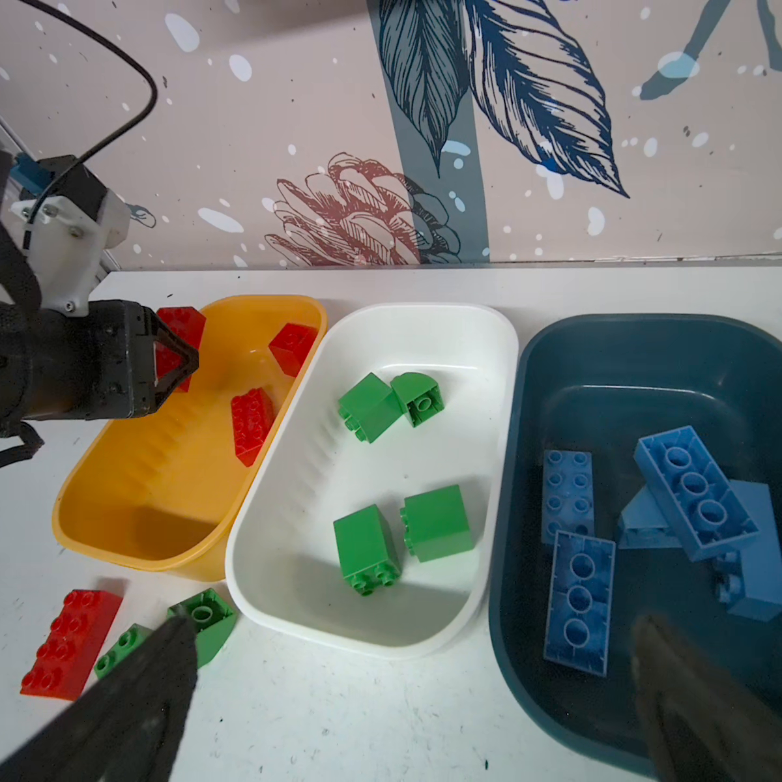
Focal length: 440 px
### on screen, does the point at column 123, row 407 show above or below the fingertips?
Above

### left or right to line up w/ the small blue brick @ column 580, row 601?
Right

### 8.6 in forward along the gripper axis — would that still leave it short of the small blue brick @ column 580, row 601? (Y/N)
N

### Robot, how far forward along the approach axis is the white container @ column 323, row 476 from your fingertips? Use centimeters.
About 22.7 cm

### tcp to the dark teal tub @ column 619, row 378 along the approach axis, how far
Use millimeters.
About 243 mm

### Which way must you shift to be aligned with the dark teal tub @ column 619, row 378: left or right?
Right

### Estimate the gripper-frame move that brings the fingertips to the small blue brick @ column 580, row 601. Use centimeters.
Right: 9.4 cm, down: 12.4 cm, forward: 10.5 cm

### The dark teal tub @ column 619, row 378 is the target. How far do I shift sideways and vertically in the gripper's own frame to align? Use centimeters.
Right: 16.2 cm, down: 6.3 cm

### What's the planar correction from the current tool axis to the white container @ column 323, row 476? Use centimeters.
Left: 7.1 cm, down: 13.7 cm

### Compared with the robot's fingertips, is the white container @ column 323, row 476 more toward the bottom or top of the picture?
Top

